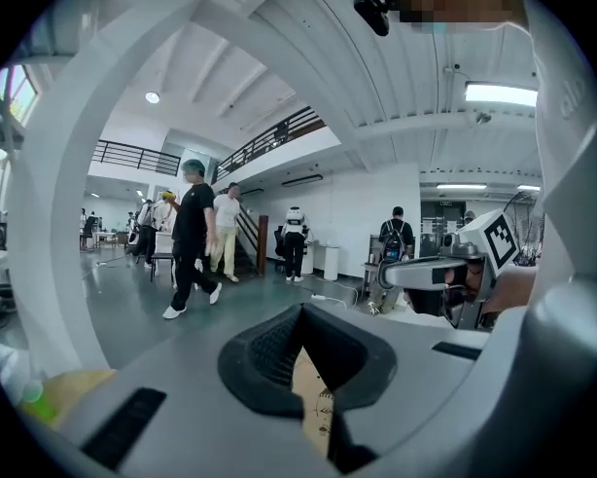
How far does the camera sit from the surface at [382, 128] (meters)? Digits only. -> 1.624
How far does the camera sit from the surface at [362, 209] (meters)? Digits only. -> 3.089
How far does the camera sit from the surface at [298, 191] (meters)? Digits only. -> 4.137
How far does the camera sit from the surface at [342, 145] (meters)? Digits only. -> 2.042
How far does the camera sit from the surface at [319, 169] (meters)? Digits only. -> 3.497
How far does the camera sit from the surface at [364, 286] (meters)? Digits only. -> 2.733
